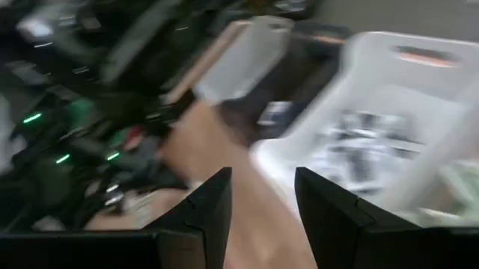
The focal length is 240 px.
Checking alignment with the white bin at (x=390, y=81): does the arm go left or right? right
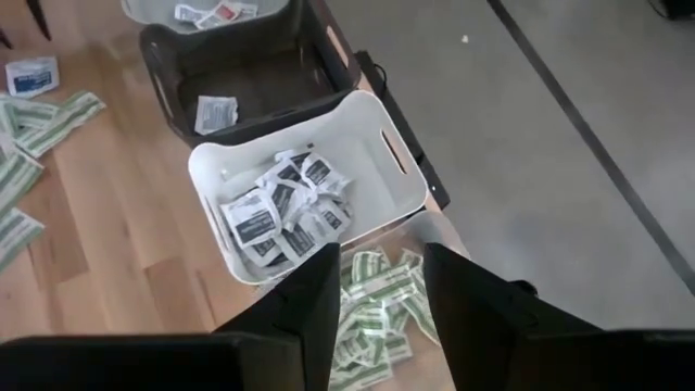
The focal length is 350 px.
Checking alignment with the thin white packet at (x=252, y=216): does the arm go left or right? left
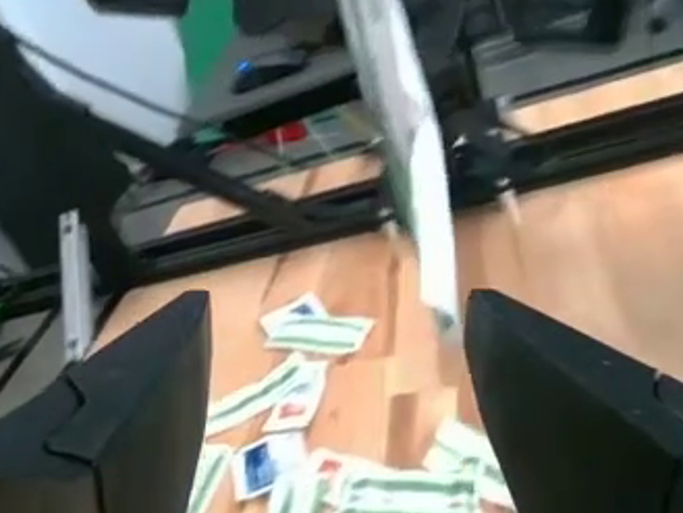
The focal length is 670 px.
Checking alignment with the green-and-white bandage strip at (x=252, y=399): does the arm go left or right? left
